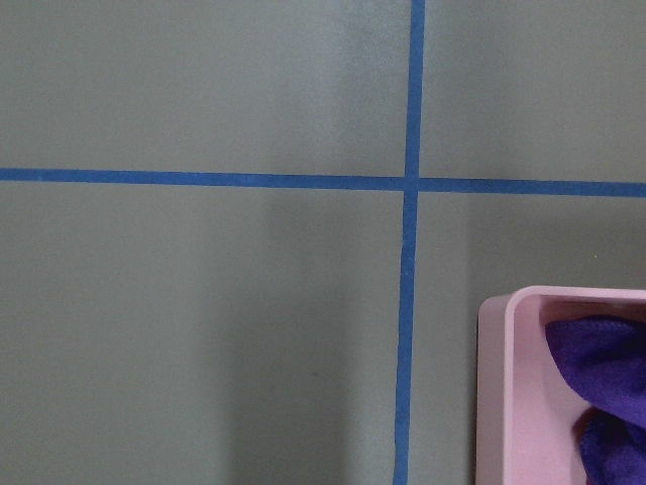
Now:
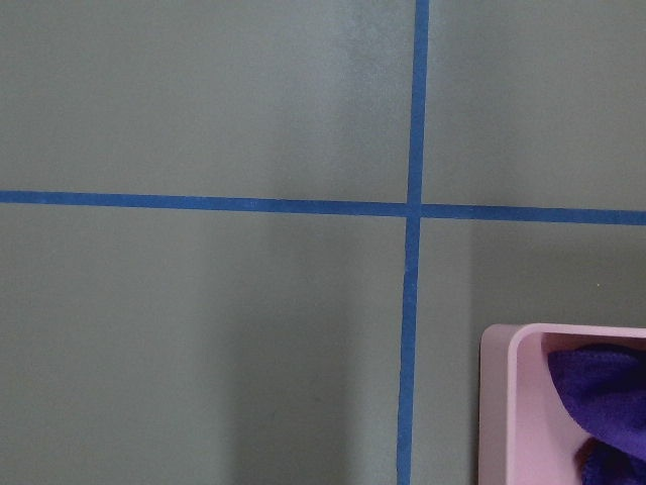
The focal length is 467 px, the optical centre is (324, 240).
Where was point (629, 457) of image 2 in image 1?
[626, 425]
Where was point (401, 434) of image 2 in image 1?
[399, 407]
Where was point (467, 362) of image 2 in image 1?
[465, 335]
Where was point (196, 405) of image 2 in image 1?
[194, 380]
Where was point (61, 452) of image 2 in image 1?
[59, 428]
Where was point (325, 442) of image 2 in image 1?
[323, 415]
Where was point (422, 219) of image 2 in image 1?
[419, 193]
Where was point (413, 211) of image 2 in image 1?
[410, 185]
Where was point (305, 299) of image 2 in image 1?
[303, 274]
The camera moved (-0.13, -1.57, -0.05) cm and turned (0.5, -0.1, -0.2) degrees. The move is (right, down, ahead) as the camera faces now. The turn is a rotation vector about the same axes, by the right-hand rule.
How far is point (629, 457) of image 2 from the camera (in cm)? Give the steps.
Same point in image 1: (626, 425)
Lens distortion: small
Corrected for the turn = (626, 425) rotated by (-0.5, 0.1, 0.2) degrees = (628, 431)
Shift in y = 431 - 457 = -26 px
Pixels from centre = 431 - 240 = 191 px
Depth = (focal length · move down - pixels from centre · move ahead) / shift = (467 · (-1.57) - 191 · (-0.05)) / (-26) = (-733.19 - (-9.55)) / (-26) = -723.64 / (-26) = 27.8 cm
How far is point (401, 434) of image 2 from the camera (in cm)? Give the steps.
Same point in image 1: (399, 407)
Lens distortion: small
Corrected for the turn = (399, 407) rotated by (-0.5, 0.1, 0.2) degrees = (399, 412)
Shift in y = 412 - 434 = -22 px
Pixels from centre = 412 - 240 = 172 px
Depth = (focal length · move down - pixels from centre · move ahead) / shift = (467 · (-1.57) - 172 · (-0.05)) / (-22) = (-733.19 - (-8.6)) / (-22) = -724.59 / (-22) = 32.9 cm
